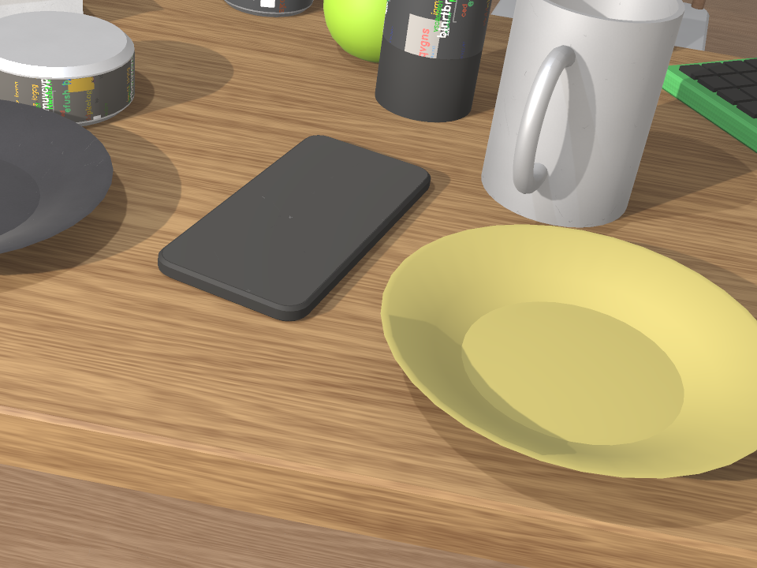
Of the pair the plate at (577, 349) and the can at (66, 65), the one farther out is the can.
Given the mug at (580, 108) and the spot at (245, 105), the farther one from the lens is the spot at (245, 105).
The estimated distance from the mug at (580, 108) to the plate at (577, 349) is thirteen centimetres.
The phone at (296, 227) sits fifty-one centimetres from the camera.
